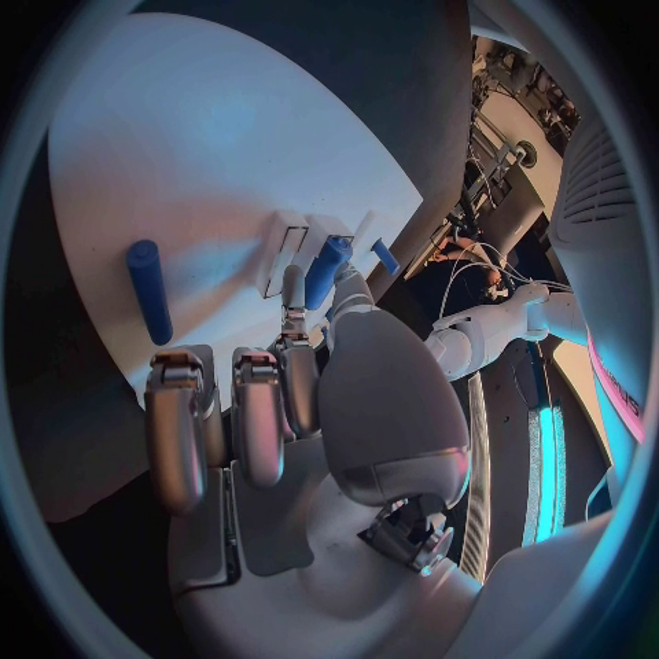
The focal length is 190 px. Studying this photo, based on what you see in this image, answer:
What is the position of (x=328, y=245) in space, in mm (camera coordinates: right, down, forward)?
(3, -49, 129)

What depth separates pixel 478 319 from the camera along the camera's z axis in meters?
0.31

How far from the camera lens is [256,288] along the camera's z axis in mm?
142

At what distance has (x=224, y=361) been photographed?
0.18m

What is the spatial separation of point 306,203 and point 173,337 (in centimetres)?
11.9

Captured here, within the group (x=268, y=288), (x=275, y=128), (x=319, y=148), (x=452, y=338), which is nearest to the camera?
(x=275, y=128)

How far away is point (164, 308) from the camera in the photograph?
2.74 inches

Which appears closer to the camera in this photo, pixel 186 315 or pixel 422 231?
pixel 186 315

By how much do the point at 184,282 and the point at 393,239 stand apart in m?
0.31

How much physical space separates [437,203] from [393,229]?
215 millimetres

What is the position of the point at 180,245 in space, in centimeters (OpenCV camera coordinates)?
(-7.1, -3.3, 7.1)

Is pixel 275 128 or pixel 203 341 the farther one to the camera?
pixel 203 341

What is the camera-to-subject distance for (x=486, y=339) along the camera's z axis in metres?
0.29

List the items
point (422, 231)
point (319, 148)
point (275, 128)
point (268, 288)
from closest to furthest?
point (275, 128)
point (319, 148)
point (268, 288)
point (422, 231)

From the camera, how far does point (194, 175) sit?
0.06 meters

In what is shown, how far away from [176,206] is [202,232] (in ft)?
0.06

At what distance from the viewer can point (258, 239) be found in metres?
0.11

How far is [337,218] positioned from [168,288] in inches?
5.17

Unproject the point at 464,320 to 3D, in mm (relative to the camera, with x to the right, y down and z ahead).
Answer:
(287, -15, 317)

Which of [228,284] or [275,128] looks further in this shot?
[228,284]

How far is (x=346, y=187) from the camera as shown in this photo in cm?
12.8

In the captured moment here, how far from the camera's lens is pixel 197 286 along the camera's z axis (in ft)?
0.31
